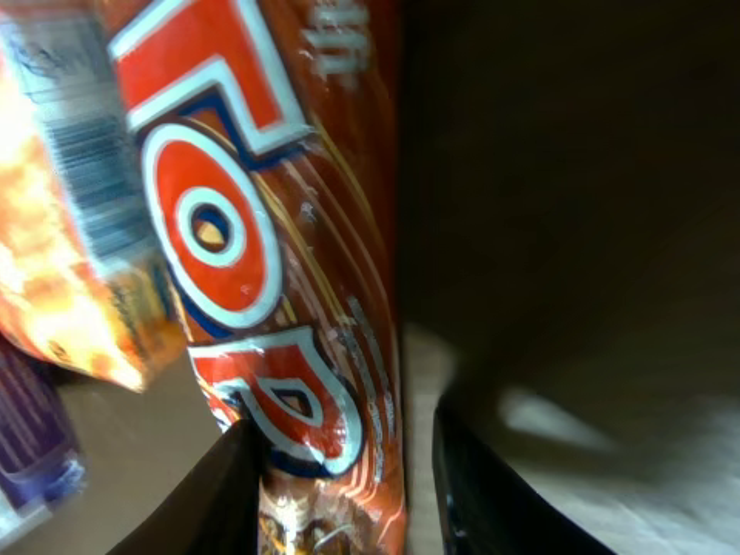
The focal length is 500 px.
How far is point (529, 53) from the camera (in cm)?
6.4
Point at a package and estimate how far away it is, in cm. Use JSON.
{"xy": [258, 77], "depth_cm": 6.7}
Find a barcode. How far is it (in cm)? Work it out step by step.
Location: (87, 144)
Edge pixels: (80, 120), (131, 261)
Apparent span = √((131 - 80)² + (261 - 120)²) = 150 px
Actual span ≈ 2.8 cm
Depth = focal length · actual span / apparent span = 500 · 2.8 / 150 = 9.3 cm
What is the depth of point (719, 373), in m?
0.066
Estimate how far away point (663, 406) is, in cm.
7.2
